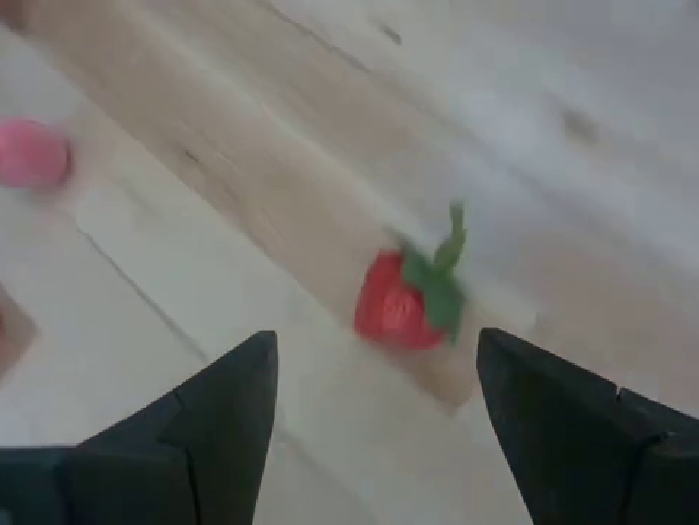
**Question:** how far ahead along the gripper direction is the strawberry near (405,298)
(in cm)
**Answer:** 3.7 centimetres.

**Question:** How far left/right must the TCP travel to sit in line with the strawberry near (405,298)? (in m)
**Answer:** Right 0.011 metres.

